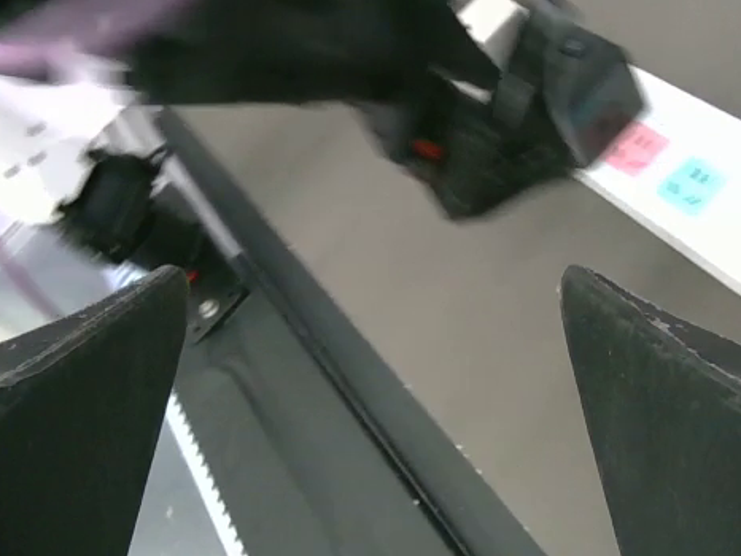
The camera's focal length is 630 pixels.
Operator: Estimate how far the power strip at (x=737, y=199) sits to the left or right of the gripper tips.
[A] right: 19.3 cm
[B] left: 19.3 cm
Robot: [A] right: 19.3 cm
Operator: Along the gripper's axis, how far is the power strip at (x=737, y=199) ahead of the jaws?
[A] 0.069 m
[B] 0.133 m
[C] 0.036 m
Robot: [B] 0.133 m
